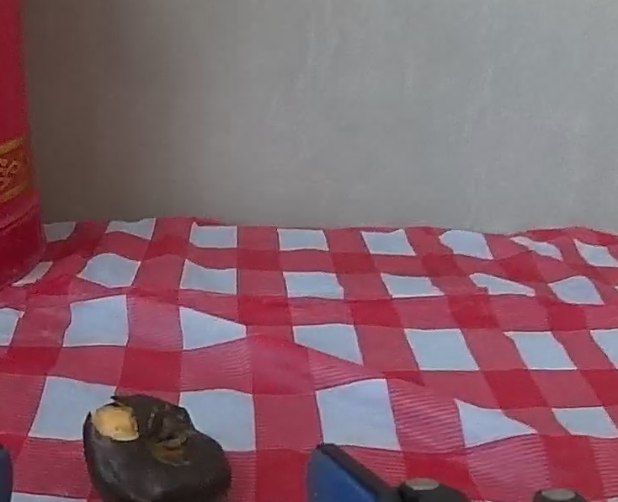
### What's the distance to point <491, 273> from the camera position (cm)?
It's roughly 36.5 cm from the lens.

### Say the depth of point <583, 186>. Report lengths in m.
Somewhere near 0.452 m.

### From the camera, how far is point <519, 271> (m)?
0.371 m from the camera.

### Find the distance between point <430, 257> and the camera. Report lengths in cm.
Somewhere near 38.0 cm.

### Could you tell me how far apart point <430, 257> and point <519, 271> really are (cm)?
My estimate is 5.7 cm.

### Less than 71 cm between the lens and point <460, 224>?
Yes.

